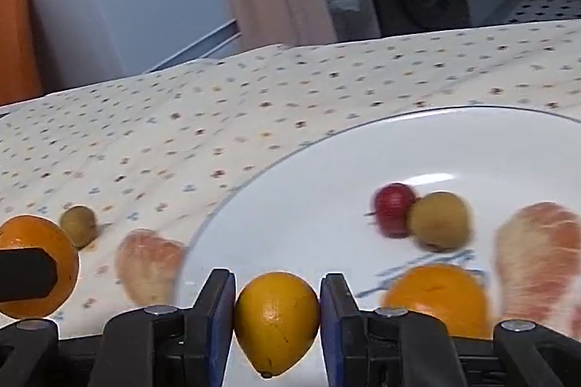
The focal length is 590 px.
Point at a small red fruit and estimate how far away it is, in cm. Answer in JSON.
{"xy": [393, 201], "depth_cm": 27.1}
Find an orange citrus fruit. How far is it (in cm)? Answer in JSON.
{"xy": [451, 294], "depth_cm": 19.4}
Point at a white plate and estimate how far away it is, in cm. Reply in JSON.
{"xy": [301, 219], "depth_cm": 29.1}
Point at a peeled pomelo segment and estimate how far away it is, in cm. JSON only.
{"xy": [551, 269], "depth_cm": 20.3}
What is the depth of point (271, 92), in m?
0.485
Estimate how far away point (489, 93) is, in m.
0.383
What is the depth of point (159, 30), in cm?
118.7
